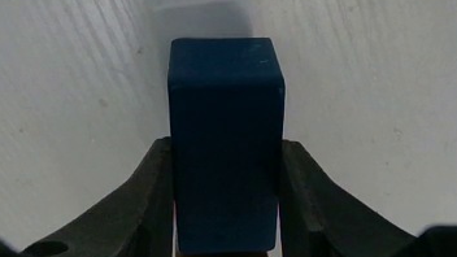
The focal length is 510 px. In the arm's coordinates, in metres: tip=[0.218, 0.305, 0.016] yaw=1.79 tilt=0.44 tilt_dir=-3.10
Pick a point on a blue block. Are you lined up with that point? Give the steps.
Blue block: pixel (225, 105)
Where the gripper would land: (232, 138)
Gap right in the picture: about -0.003 m
Gap up in the picture: about 0.018 m
Picture right, in the arm's axes = (cos(yaw), sin(yaw)) = (cos(1.79), sin(1.79)) = (-0.217, 0.976)
Picture up, in the arm's axes = (-sin(yaw), cos(yaw)) = (-0.976, -0.217)
Move = gap right * picture right + gap up * picture up = -0.003 * (-0.217, 0.976) + 0.018 * (-0.976, -0.217) = (-0.017, -0.007) m
Goal = tip + move = (0.218, 0.305) + (-0.017, -0.007) = (0.201, 0.298) m
Distance to move = sqrt((-0.017)^2 + (-0.007)^2) = 0.018 m
Lined up (within 0.02 m)? 0.018 < 0.02, so yes
